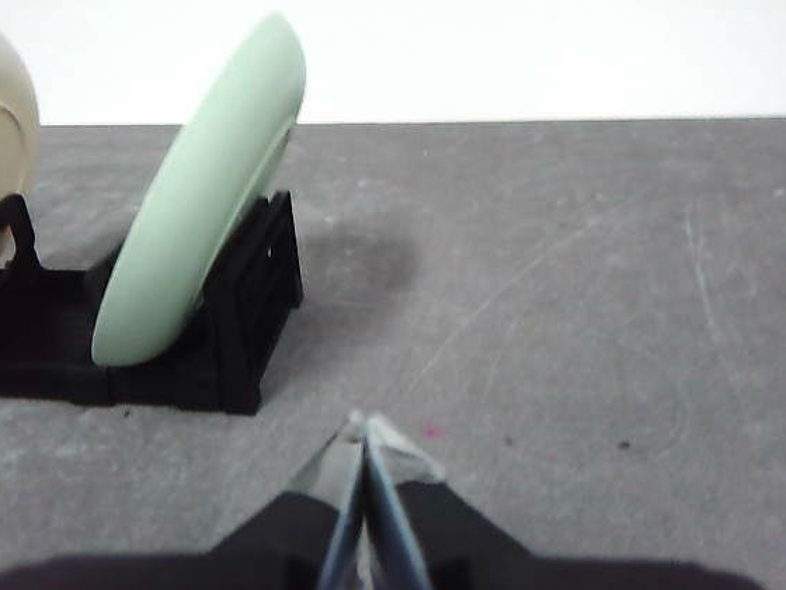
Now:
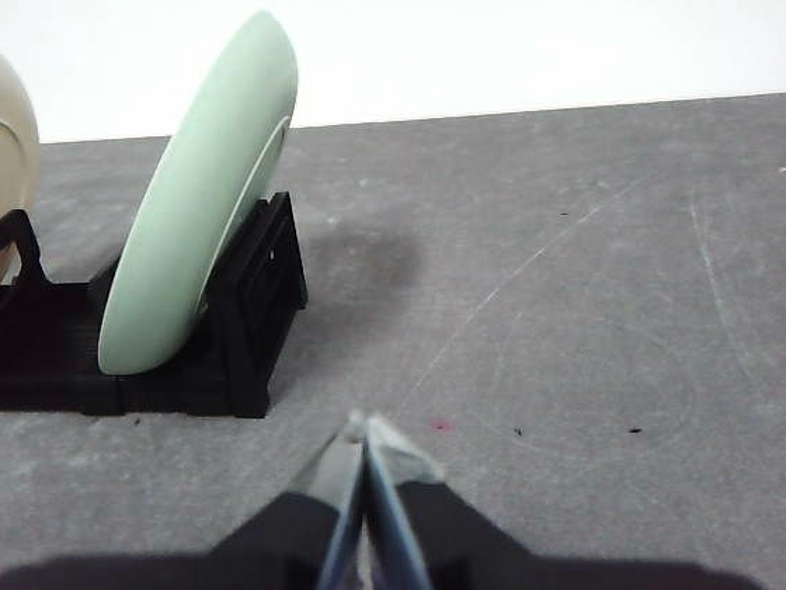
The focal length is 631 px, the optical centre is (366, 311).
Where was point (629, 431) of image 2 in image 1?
[618, 446]
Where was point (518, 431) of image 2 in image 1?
[508, 441]
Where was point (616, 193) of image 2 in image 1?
[614, 207]
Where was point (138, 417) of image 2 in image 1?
[127, 410]
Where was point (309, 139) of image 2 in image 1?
[310, 137]
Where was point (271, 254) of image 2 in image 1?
[269, 252]
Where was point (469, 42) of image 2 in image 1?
[474, 49]
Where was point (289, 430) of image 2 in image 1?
[280, 429]
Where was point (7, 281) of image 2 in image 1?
[0, 265]
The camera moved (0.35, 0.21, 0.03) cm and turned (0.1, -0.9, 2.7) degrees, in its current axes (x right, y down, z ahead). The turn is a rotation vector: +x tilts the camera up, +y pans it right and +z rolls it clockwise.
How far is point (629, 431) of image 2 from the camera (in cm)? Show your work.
In image 1: (618, 446)
Lens distortion: small
Corrected for the turn = (618, 446) rotated by (-0.1, 0.9, -2.7) degrees = (636, 436)
Parallax in x = 636 - 629 = 7 px, too small to triangulate
Estimated depth ≈ 29.3 cm
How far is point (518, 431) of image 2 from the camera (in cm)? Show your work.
In image 1: (508, 441)
Lens distortion: small
Corrected for the turn = (508, 441) rotated by (-0.1, 0.9, -2.7) degrees = (525, 436)
Parallax in x = 525 - 518 = 7 px, too small to triangulate
Estimated depth ≈ 30.1 cm
